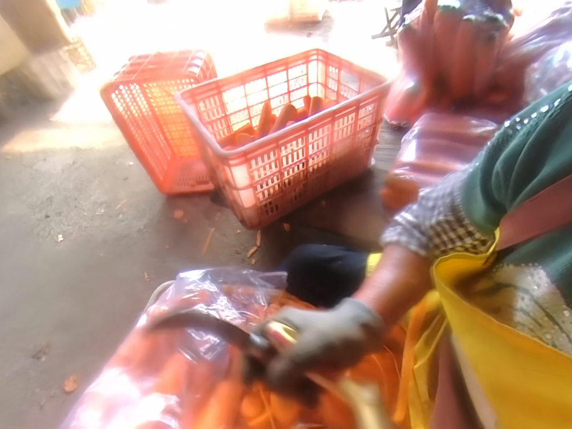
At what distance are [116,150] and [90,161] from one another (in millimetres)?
132

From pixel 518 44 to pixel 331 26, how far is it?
1801 mm

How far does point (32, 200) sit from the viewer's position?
126.5cm

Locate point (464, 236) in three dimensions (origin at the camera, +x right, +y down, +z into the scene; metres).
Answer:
(0.191, 0.024, 0.288)

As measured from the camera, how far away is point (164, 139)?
123.4 centimetres

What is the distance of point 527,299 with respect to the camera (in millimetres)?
199

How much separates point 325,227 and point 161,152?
0.782 metres

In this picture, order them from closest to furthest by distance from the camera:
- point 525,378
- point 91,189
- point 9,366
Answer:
point 525,378 < point 9,366 < point 91,189

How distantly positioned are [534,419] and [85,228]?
136.3 centimetres

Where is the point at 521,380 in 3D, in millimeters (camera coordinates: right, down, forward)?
(169, 119, 193)

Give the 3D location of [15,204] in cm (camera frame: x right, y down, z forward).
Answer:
(-126.4, -4.7, 125.9)

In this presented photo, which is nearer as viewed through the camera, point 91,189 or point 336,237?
point 336,237

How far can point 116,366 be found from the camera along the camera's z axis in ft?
1.512

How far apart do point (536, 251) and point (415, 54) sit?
75.7 cm

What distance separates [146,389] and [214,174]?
54.6cm

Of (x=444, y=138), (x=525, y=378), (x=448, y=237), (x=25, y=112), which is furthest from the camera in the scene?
(x=25, y=112)

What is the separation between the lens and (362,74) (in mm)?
737

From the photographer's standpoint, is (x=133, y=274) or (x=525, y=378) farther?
(x=133, y=274)

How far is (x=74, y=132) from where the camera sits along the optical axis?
153.5cm

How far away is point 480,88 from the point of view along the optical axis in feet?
2.534

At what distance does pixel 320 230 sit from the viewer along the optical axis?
105.4cm

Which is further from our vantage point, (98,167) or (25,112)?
(25,112)

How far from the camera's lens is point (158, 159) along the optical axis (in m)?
1.153
